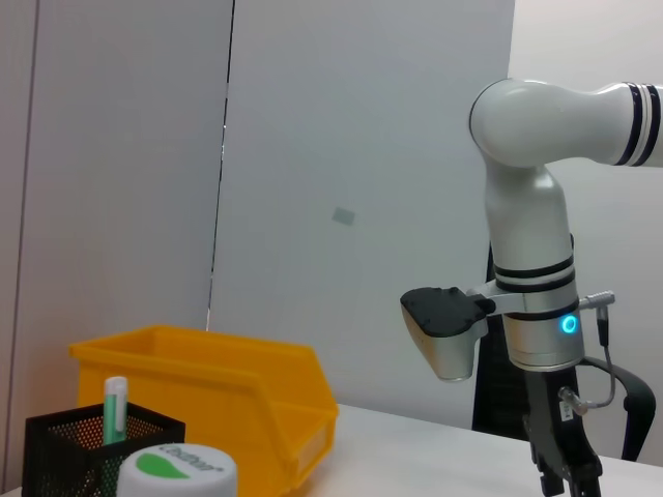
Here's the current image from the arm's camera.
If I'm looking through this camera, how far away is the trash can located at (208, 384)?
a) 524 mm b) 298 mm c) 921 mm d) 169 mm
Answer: a)
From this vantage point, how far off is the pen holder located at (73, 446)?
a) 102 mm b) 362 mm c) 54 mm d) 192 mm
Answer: b)
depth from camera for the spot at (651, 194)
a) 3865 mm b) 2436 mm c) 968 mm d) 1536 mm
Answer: b)
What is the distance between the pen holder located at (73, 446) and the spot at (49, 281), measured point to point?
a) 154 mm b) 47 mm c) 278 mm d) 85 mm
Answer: c)
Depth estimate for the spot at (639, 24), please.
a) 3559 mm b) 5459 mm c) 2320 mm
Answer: c)
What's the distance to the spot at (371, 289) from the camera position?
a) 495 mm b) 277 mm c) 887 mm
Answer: c)
